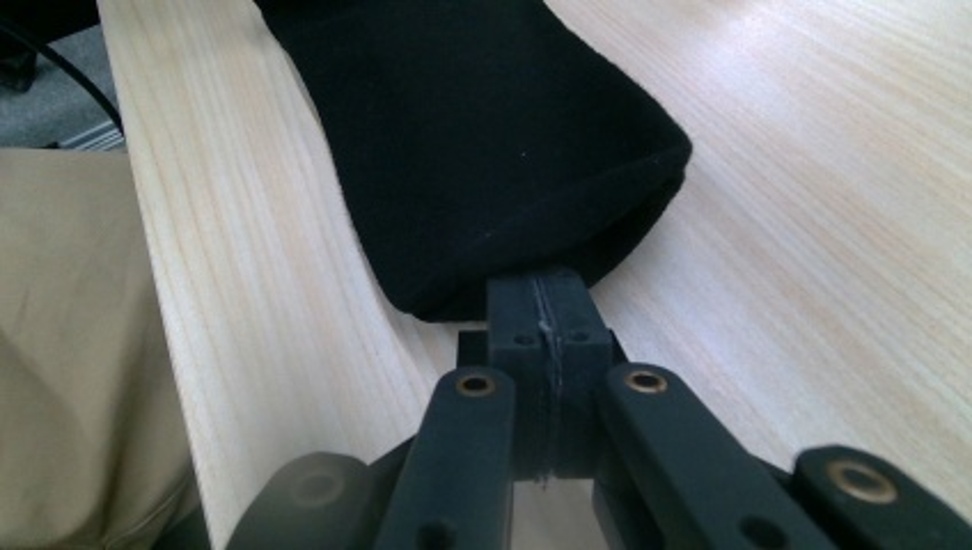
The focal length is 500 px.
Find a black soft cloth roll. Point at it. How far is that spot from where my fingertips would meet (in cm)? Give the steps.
Where the fingertips would meet: at (524, 303), depth ≈ 11.2 cm
Black soft cloth roll: at (512, 154), depth ≈ 12.3 cm
Ahead = object depth - fingertip depth = 12.3 - 11.2 = 1.1 cm
Right of the fingertips ≈ -0.2 cm
Down from the fingertips ≈ -3.6 cm
Straight-line distance = √(ahead² + right² + down²) = √(1.1² + (-0.2)² + (-3.6)²) = 3.8 cm
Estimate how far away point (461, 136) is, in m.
0.13
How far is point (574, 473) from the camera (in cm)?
7.4
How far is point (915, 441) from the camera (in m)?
0.09
